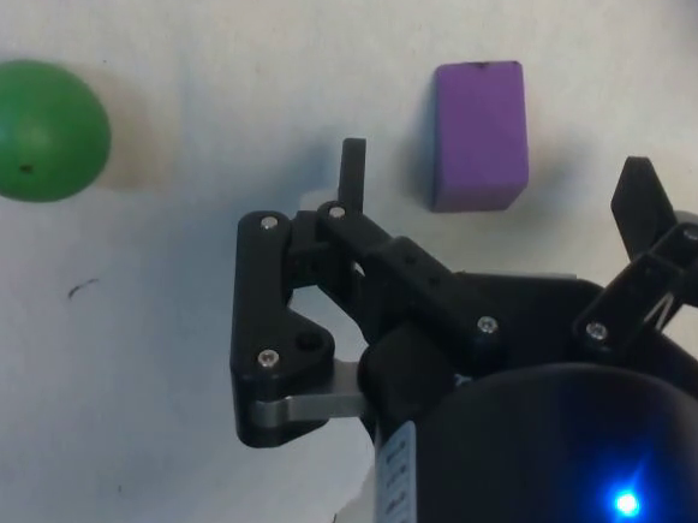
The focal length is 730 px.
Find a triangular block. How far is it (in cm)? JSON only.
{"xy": [478, 136], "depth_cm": 23.6}
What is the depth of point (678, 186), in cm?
27.7
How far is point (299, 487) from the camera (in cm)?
37.0
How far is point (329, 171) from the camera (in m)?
0.264
